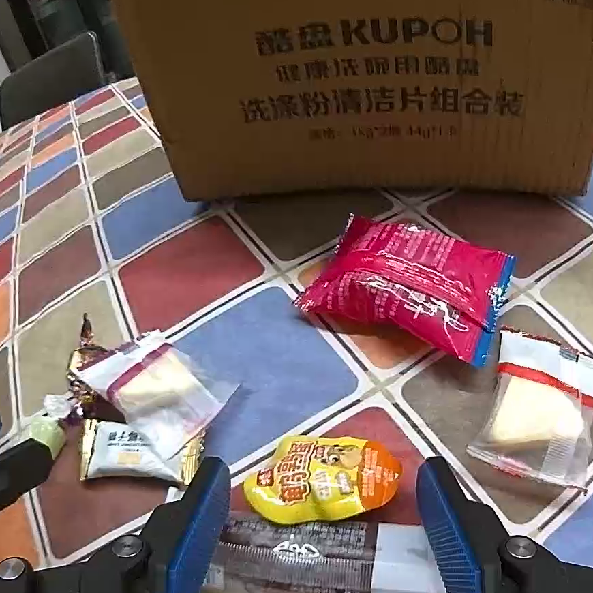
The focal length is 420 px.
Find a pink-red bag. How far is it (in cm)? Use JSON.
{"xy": [432, 283], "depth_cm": 14.7}
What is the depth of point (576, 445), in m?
0.115
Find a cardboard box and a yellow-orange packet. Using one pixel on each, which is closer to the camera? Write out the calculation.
Cardboard box: at (356, 43), depth ≈ 14.1 cm
Yellow-orange packet: at (315, 477), depth ≈ 11.6 cm
Compare the depths: 11.6 < 14.1
Closer: yellow-orange packet
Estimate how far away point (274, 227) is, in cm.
21.1
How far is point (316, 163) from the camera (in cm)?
19.7
